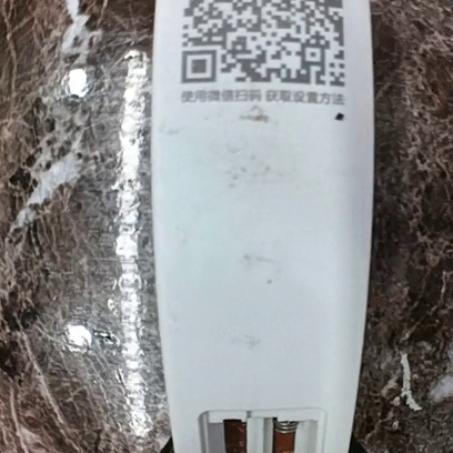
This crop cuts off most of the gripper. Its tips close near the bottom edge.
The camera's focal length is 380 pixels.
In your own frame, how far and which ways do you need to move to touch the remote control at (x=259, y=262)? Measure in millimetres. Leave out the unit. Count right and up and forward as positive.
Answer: (+0, +59, -8)
